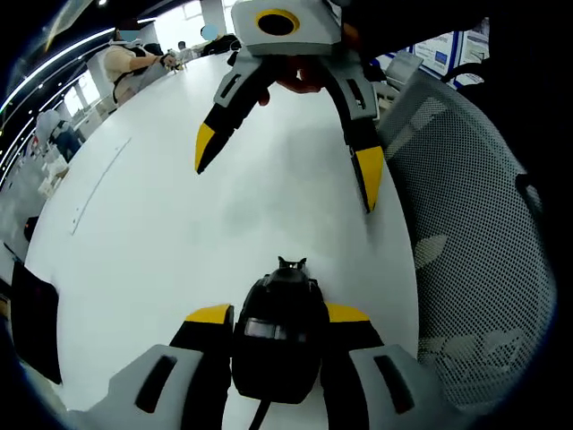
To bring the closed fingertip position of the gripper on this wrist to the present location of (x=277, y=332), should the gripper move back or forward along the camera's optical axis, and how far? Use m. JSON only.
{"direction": "back", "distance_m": 0.044}

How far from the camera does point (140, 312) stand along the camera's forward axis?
151mm

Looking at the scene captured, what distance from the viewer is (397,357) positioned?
0.05 m

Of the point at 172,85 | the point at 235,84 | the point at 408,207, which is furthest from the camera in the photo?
the point at 172,85

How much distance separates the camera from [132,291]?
163 mm

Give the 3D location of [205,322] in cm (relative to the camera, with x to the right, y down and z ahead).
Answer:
(-3.9, 5.4, 8.1)

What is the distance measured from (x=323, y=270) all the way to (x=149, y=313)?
0.638ft

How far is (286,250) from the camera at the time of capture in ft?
0.62

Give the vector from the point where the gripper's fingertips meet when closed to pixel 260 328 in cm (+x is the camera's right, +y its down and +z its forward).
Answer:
(-1.3, -1.0, -4.2)

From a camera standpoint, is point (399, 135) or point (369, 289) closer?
point (369, 289)

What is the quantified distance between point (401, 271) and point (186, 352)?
7.92 inches

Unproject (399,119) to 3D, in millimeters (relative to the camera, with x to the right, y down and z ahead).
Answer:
(193, -160, 236)

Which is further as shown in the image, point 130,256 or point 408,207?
point 408,207

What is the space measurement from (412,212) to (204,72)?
3.343 feet

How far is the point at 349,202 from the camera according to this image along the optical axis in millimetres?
216

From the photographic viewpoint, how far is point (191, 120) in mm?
360

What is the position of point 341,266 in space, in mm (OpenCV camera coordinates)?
(59, 49, 177)

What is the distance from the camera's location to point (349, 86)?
0.361 ft

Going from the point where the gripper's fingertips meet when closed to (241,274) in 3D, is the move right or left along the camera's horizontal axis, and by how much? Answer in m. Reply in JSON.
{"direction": "left", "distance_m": 0.043}

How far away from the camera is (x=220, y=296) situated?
0.540 feet

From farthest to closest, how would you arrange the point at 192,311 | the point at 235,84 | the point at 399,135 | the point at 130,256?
the point at 399,135 → the point at 130,256 → the point at 192,311 → the point at 235,84

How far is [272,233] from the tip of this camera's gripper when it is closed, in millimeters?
94

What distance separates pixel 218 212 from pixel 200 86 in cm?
60.1

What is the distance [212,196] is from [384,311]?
23.6cm

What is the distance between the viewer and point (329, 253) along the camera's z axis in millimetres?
184

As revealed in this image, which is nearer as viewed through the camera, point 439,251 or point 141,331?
point 141,331

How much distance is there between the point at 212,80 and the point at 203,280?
2.351 feet
